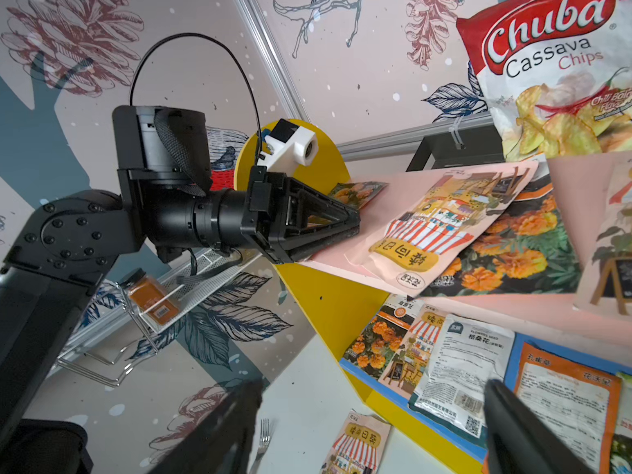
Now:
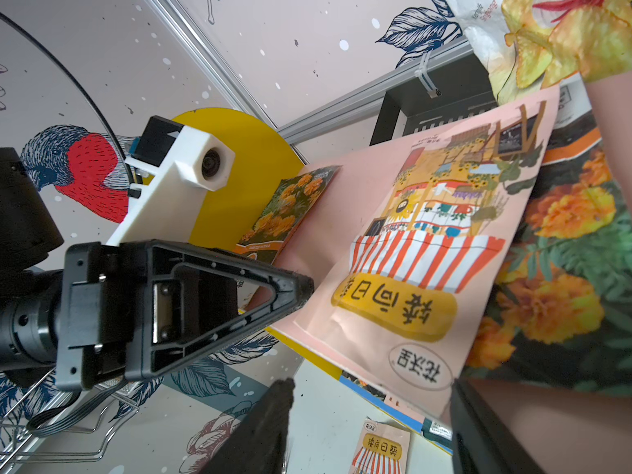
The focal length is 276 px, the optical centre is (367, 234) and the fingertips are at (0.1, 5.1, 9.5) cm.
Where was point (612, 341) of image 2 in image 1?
[550, 274]
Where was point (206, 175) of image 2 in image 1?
[305, 155]
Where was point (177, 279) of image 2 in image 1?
[298, 197]
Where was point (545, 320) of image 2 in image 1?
[518, 268]
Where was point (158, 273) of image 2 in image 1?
[290, 191]
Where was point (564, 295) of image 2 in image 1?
[528, 258]
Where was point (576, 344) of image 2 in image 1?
[533, 277]
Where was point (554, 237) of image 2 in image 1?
[525, 234]
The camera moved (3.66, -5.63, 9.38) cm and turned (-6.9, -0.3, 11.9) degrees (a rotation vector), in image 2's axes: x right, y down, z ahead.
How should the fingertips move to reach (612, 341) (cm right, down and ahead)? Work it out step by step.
Match in image 1: (550, 274)
Lens distortion: small
With the camera's turn undone = (550, 274) rotated by (6.9, 0.3, -11.9) degrees = (553, 202)
Disparity in y = 202 - 341 = -139 px
Pixels from centre = 202 - 234 = -32 px
Depth = (focal length · move down - pixels from centre · move ahead) / disparity = (276 · (-5.63) - (-32) · 9.38) / (-139) = (-1553.88 - (-300.16)) / (-139) = -1253.72 / (-139) = 9.0 cm
Right of the camera ≈ 8.0 cm
Down from the camera ≈ 3.2 cm
From the fingertips = (right, down, depth) - fingertips = (8.0, 3.2, 9.0) - (0.1, 5.1, 9.5) = (7.9, -1.9, -0.5) cm
Would closing now pinch that exact spot? no
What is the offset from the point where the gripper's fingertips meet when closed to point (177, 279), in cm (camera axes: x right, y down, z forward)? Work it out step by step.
Match in image 1: (298, 197)
Lens distortion: small
With the camera's turn undone = (298, 197) rotated by (6.9, 0.3, -11.9) degrees = (288, 178)
Disparity in x = 288 - 177 = 111 px
Pixels from centre = 288 - 367 = -79 px
Depth = (focal length · move right - pixels from centre · move ahead) / disparity = (276 · 3.66 - (-79) · 9.38) / 111 = (1010.16 - (-741.02)) / 111 = 1751.18 / 111 = 15.8 cm
Right of the camera ≈ -10.9 cm
Down from the camera ≈ 2.4 cm
From the fingertips = (right, down, depth) - fingertips = (-10.9, 2.4, 15.8) - (0.1, 5.1, 9.5) = (-11.0, -2.7, 6.3) cm
Would closing now pinch that exact spot? no
